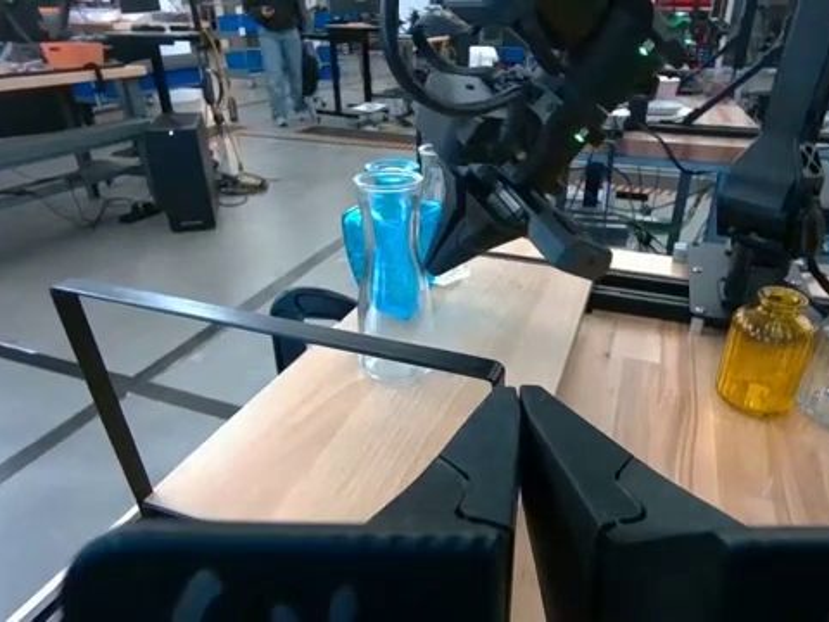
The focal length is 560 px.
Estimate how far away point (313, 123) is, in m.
5.67
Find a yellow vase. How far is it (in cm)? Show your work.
Position in the image: (765, 356)
Edge pixels: (749, 414), (784, 287)
Apparent size = √((784 - 749)² + (414 - 287)²) = 132 px
Real size ≈ 10.5 cm
Depth = focal length × real size / apparent size = 560 × 10.5 / 132 = 44.5 cm
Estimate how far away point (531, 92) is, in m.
0.33
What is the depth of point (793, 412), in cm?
45.8
